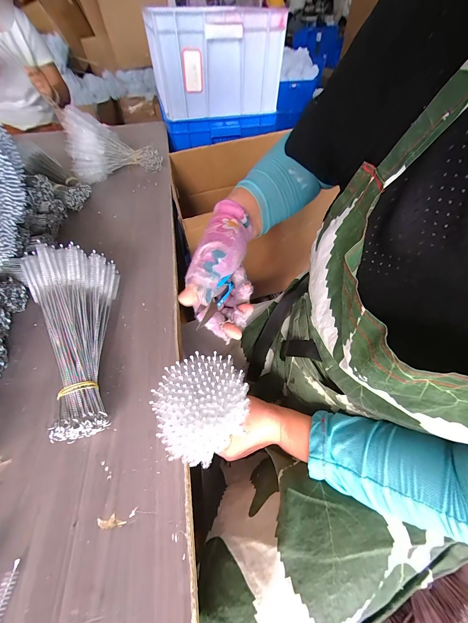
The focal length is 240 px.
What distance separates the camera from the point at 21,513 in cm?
22.0

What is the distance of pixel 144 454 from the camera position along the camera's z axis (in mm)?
249

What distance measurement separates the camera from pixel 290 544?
0.221 metres

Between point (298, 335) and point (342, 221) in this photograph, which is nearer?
point (342, 221)

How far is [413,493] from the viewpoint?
0.220m

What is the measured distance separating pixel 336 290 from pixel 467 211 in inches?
3.86

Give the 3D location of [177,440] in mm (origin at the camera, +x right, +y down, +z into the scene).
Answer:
(-50, 116, 216)

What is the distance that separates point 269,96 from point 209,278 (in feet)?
2.911

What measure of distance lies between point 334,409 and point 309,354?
75mm

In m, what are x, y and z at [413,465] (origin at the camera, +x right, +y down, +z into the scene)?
(0.169, 0.145, 0.228)

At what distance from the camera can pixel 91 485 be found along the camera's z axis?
23.4 centimetres

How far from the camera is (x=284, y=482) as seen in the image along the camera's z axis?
0.857 ft

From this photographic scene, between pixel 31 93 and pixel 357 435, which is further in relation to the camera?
pixel 31 93

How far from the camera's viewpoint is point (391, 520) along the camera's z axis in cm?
23.8

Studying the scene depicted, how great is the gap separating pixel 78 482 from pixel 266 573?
0.191 metres

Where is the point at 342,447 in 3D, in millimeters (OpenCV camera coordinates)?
(116, 145, 259)

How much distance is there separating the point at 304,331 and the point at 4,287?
1.421 feet

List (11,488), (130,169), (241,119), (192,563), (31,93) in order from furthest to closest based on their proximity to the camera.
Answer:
1. (31,93)
2. (241,119)
3. (130,169)
4. (11,488)
5. (192,563)

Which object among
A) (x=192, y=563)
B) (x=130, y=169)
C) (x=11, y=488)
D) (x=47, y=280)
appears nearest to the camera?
(x=192, y=563)

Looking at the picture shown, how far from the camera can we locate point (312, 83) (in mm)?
1971

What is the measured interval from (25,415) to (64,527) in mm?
128

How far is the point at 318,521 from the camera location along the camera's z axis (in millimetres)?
237

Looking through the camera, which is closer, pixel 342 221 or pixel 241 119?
pixel 342 221
